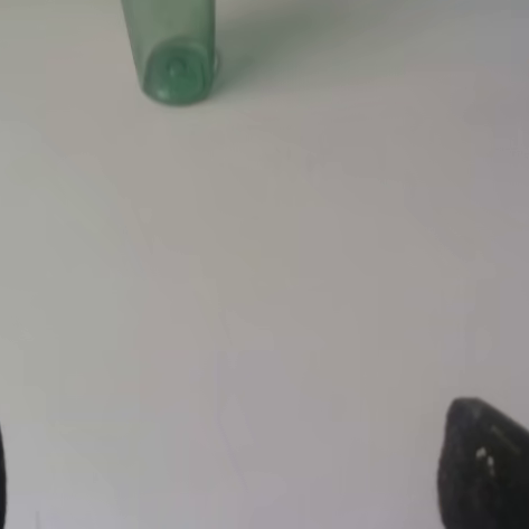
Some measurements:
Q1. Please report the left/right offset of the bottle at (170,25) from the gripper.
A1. left 1.7 cm

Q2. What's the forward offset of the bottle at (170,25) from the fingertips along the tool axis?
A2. 36.0 cm

